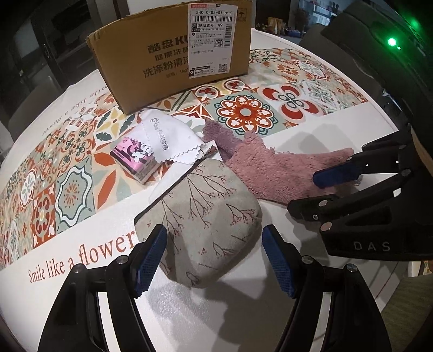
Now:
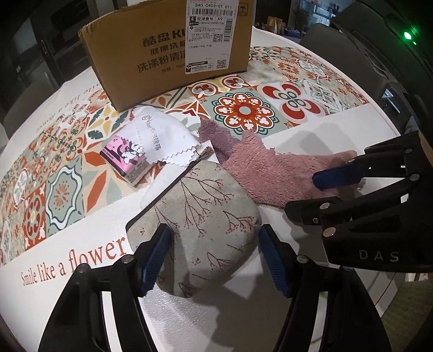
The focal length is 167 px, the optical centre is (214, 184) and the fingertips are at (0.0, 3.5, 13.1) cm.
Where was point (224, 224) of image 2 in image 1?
[228, 216]
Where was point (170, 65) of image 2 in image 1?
[174, 71]
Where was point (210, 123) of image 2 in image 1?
[214, 124]
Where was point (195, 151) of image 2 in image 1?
[200, 150]
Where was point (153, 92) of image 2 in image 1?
[159, 96]
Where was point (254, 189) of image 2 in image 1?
[254, 185]
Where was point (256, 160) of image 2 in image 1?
[257, 159]
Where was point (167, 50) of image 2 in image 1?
[171, 56]
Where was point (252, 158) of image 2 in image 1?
[253, 157]
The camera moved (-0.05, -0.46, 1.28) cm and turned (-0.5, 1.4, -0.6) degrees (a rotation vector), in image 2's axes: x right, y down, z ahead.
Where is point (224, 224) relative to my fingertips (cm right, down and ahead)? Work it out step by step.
Match in image 1: (228, 216)
Lens distortion: too large to triangulate
Depth ≈ 10.6 cm
Right of the camera = (x - centre x) × depth / focal length = (224 - 214) × 10.6 / 167 = 0.6 cm
Down from the camera = (y - centre y) × depth / focal length = (224 - 184) × 10.6 / 167 = 2.5 cm
Offset = (right, down, depth) - fingertips = (0.6, 2.5, 10.6) - (0.0, 3.5, 13.1) = (0.6, -1.0, -2.5) cm
Is that point where the fingertips would close? maybe
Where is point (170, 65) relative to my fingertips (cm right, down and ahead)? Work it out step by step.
Match in image 1: (174, 71)
Lens distortion: too large to triangulate
Depth ≈ 18.2 cm
Right of the camera ≈ -6.1 cm
Down from the camera ≈ -16.3 cm
Offset = (right, down, depth) - fingertips = (-6.1, -16.3, 18.2) - (0.0, 3.5, 13.1) = (-6.1, -19.8, 5.1) cm
Is that point where the fingertips would close? no
